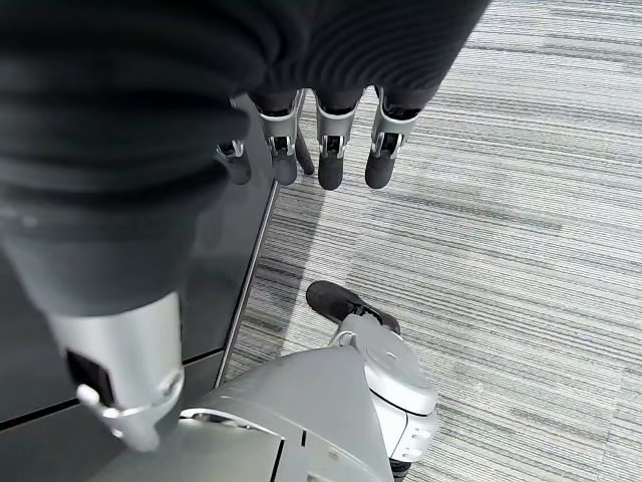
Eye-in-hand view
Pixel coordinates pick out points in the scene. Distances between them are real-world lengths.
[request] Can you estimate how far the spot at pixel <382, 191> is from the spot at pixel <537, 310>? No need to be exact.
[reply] around 327 millimetres
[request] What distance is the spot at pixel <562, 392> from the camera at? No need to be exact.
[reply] around 492 millimetres
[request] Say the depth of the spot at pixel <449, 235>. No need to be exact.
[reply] around 563 millimetres
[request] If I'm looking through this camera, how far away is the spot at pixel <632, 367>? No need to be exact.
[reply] around 471 millimetres
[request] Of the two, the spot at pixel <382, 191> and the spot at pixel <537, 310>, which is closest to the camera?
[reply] the spot at pixel <537, 310>
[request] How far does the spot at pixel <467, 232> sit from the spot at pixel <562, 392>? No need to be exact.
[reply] around 286 millimetres
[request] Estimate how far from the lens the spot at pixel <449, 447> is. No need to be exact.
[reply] around 534 millimetres
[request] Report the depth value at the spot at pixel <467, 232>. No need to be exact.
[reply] around 555 millimetres
